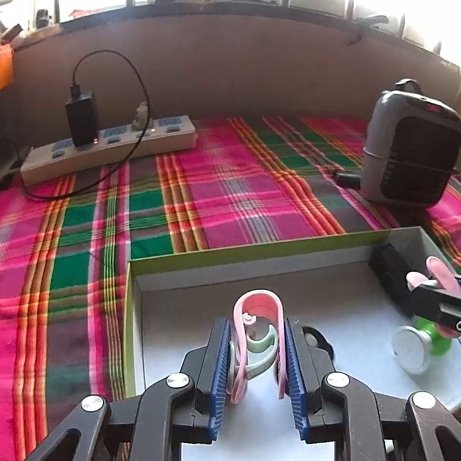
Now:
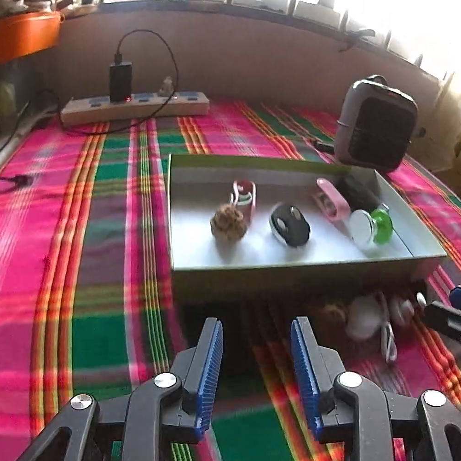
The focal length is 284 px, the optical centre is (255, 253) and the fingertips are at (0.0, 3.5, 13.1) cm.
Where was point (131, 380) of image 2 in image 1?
out of view
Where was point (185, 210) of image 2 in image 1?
[162, 346]
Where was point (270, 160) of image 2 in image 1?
[278, 245]
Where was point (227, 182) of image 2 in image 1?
[221, 283]
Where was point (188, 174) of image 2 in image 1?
[163, 280]
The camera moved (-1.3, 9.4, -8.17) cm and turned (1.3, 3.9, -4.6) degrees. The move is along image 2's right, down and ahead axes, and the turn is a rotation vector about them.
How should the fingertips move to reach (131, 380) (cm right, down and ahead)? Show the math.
Match in image 1: out of view, so can't triangulate
Depth ≈ 13.7 cm
Right of the camera ≈ -7.0 cm
Down from the camera ≈ 7.1 cm
Offset = (right, down, depth) - fingertips = (-7.0, 7.1, 13.7) - (0.0, 3.5, 13.1) = (-7.0, 3.6, 0.6) cm
Between the fingers? no
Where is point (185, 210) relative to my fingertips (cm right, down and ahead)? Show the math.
Match in image 1: (162, 346)
Lens distortion: large, but it mostly cancels out here
Without the rotation = (162, 346) rotated by (-1.3, -3.9, 4.6) degrees = (132, 347)
Parallax in y = 347 - 210 = 137 px
Pixels from centre = 347 - 253 = 94 px
Depth = (focal length * move down - pixels from centre * move ahead) / parallax = (284 * 9.4 - 94 * (-8.17)) / 137 = (2669.6 - (-767.98)) / 137 = 3437.58 / 137 = 25.1 cm
Right of the camera ≈ -6.4 cm
Down from the camera ≈ -3.9 cm
Offset = (right, down, depth) - fingertips = (-6.4, -3.9, 25.1) - (0.0, 3.5, 13.1) = (-6.4, -7.4, 12.0) cm
Between the fingers? no
